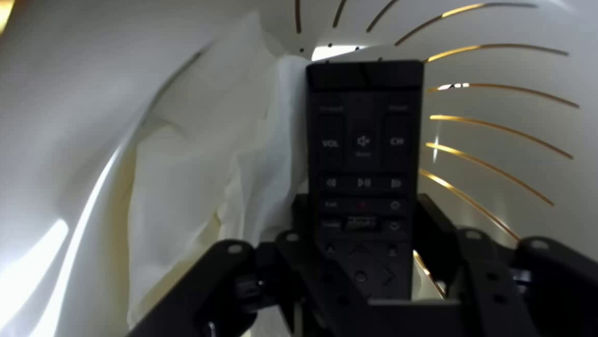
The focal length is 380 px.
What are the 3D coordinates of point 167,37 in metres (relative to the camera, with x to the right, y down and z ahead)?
(-0.075, -0.074, 0.214)

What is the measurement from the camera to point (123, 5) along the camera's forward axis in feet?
0.662

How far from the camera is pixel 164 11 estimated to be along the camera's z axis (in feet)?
0.683

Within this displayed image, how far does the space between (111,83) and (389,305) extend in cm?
19.8

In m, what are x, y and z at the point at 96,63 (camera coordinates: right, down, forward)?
(-0.114, -0.059, 0.211)

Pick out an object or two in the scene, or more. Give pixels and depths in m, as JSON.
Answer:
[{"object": "held remote", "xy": [365, 137], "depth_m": 0.138}]

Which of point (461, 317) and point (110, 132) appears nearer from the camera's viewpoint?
point (461, 317)

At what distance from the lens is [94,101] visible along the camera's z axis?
0.219m

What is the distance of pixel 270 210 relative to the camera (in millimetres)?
154

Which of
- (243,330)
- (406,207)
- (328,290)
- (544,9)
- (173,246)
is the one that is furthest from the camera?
(544,9)

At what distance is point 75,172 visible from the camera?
235 millimetres

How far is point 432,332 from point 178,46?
0.197 m

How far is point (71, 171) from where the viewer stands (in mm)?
235

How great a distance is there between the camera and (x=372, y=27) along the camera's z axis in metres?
0.239

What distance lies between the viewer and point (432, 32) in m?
0.251

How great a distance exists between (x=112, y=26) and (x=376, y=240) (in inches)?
7.01

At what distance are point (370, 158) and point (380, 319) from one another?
7.1 cm

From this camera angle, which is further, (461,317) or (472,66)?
(472,66)
